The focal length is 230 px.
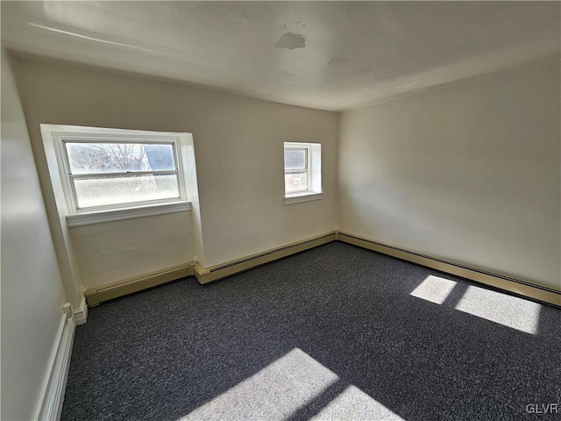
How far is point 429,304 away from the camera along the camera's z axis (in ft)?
7.25

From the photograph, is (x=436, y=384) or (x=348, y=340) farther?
(x=348, y=340)

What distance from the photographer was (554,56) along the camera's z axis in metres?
1.85

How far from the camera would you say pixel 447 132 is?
2.59 metres

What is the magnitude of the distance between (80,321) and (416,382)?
2649 millimetres

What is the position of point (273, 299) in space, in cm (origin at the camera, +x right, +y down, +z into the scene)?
(-8, 91, 239)

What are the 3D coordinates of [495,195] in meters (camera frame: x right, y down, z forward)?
(2.16, -0.15, 2.36)

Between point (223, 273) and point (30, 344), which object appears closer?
point (30, 344)

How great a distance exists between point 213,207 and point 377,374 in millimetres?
2141

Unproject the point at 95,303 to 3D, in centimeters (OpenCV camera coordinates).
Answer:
(-180, 90, 229)

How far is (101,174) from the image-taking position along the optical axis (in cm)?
235

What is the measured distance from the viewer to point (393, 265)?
3062 mm

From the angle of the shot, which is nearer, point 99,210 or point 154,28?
point 154,28

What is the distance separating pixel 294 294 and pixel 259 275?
584 mm

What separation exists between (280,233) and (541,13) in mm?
2898

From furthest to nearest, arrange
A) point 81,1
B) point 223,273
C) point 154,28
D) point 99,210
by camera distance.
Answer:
point 223,273, point 99,210, point 154,28, point 81,1

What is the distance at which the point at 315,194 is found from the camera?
3.67m

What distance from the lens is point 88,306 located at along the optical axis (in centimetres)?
227

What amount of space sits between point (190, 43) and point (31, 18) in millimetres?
776

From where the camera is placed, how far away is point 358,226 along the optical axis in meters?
3.74

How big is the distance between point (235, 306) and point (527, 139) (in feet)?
10.2

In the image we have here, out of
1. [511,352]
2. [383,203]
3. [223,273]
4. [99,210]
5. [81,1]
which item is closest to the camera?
[81,1]

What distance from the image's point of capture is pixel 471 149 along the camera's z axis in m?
2.45
